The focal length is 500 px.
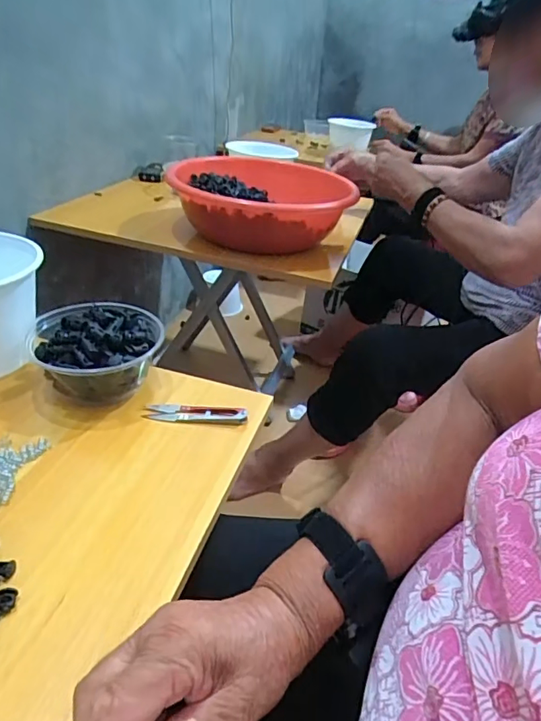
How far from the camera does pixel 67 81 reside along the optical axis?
0.936m

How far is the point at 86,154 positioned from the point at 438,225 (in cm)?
75.2

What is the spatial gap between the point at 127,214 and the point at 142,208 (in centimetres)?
4.3

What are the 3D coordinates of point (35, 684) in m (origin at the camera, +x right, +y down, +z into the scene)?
(-0.136, 0.188, 0.290)

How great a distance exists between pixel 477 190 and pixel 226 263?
66.0 centimetres

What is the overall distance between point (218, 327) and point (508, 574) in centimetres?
109.2

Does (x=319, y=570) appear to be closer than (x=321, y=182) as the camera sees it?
Yes

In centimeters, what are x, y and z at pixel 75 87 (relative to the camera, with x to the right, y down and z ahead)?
(-37.1, -51.7, 95.0)

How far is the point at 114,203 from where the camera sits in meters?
1.063

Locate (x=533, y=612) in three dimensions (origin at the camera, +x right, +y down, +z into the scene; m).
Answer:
(0.092, 0.088, 0.175)

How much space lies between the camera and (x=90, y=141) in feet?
3.510

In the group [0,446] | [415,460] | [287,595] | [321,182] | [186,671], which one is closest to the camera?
[186,671]

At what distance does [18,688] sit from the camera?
0.289m

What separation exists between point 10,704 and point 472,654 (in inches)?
9.94

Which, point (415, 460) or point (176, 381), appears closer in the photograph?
point (415, 460)

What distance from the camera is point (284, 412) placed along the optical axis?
1344mm

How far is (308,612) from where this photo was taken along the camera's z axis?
0.945ft

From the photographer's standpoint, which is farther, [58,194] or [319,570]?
[58,194]

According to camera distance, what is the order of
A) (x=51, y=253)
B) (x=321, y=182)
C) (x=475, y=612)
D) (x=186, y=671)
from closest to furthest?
(x=475, y=612), (x=186, y=671), (x=321, y=182), (x=51, y=253)

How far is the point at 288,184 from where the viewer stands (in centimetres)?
107.5

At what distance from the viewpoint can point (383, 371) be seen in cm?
92.0

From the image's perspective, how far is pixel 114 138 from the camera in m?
1.108

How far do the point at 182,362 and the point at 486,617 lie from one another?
1.266 m
